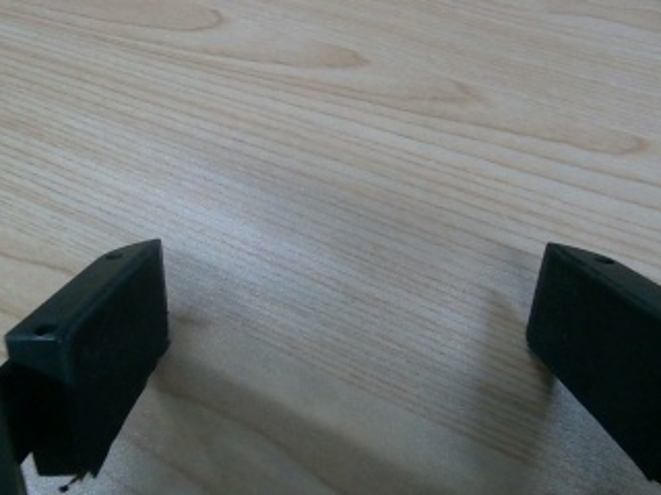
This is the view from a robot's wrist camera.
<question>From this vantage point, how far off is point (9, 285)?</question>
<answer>10 cm.</answer>
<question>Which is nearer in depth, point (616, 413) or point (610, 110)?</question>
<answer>Point (616, 413).</answer>
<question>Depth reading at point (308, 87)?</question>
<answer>14 cm.</answer>
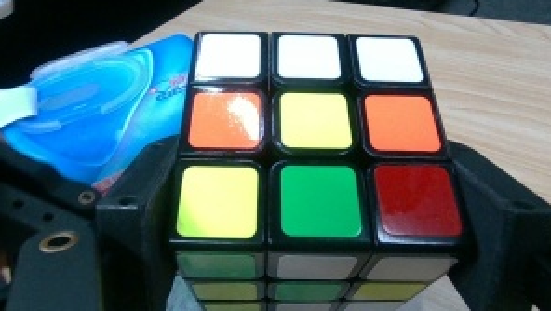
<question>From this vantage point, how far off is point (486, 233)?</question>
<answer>7 cm.</answer>
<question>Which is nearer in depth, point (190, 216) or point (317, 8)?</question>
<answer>Point (190, 216).</answer>
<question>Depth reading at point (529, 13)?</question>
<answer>147 cm.</answer>
